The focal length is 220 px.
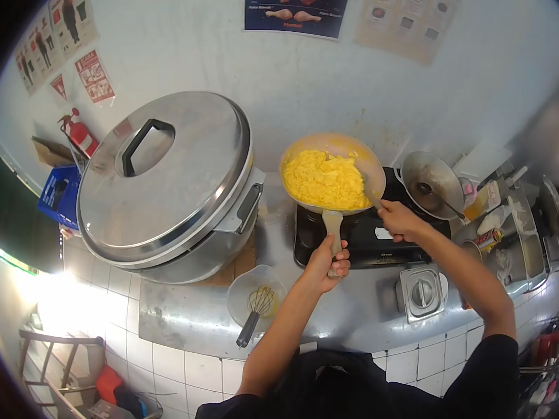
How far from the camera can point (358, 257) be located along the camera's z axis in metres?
0.734

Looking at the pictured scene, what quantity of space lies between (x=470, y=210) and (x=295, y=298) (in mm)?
889

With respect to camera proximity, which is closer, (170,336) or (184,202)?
(184,202)

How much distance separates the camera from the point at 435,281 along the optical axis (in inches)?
21.48

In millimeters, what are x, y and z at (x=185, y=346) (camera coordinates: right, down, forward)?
(-329, 452, 558)

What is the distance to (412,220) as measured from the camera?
0.355m

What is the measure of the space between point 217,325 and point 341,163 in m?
0.640

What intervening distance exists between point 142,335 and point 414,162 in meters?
1.177

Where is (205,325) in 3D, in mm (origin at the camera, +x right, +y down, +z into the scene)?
(-250, 375, 595)

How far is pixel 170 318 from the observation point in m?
0.603

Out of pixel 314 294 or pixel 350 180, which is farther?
pixel 350 180

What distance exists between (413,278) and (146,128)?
81.8 cm

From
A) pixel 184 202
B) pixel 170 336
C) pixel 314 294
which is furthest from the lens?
pixel 170 336

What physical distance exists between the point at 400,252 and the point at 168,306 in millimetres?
874

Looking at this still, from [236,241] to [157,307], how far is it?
41.6 cm

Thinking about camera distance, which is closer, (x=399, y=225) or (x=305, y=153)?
(x=399, y=225)

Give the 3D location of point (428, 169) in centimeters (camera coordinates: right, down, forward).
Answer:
(56.3, -15.6, 66.5)

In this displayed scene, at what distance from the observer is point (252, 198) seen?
426 mm

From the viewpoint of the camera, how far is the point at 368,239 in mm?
762

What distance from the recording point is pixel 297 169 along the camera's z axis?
62.4cm

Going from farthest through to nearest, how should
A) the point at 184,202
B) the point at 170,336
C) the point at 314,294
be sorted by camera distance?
the point at 170,336, the point at 314,294, the point at 184,202

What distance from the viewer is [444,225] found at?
0.622m

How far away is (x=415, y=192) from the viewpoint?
671 millimetres
